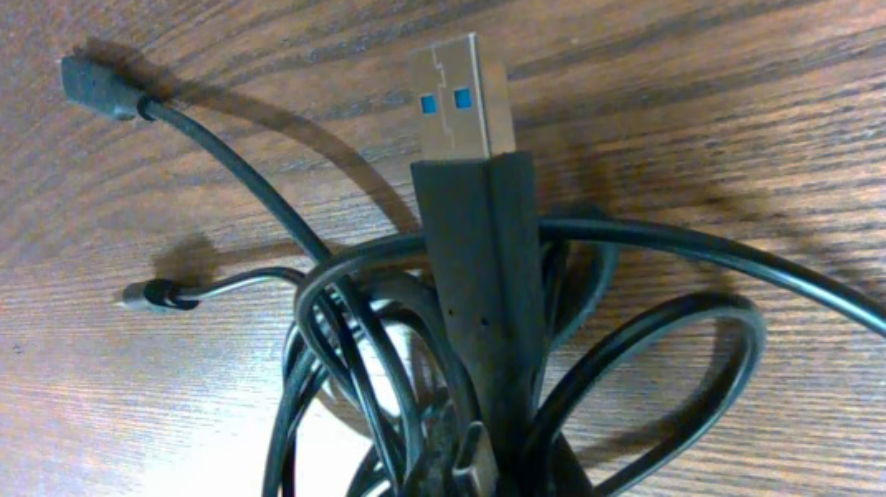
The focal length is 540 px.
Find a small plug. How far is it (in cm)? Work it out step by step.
Location: (91, 81)
Opposite edges: (91, 110), (108, 68)
Span in pixels = sqrt((108 - 91)^2 + (110 - 68)^2) = 45 px
Physical span: about 1.2 cm
Distance = focal length * physical span / span in pixels = 540 * 1.2 / 45 = 14.4 cm
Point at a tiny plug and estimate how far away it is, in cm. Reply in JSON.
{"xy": [144, 296], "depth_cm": 16.3}
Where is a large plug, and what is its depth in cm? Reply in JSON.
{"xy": [463, 99], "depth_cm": 6.6}
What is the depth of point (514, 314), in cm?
7.1
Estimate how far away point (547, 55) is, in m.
0.087
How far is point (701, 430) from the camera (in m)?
0.094
